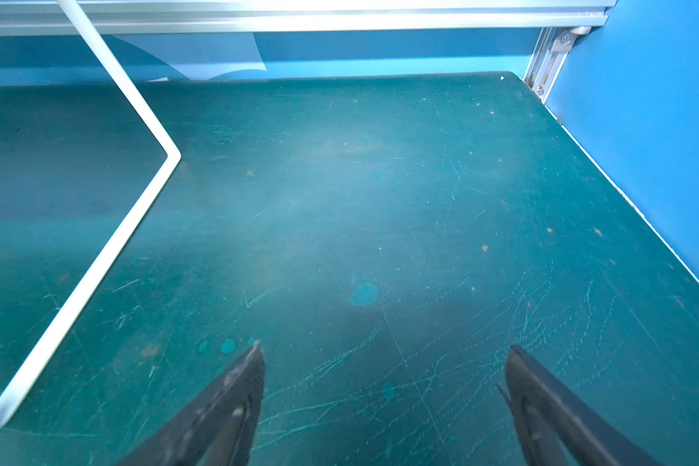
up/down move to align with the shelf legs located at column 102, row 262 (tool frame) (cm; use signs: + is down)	2.5
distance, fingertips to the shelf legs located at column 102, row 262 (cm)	22.5
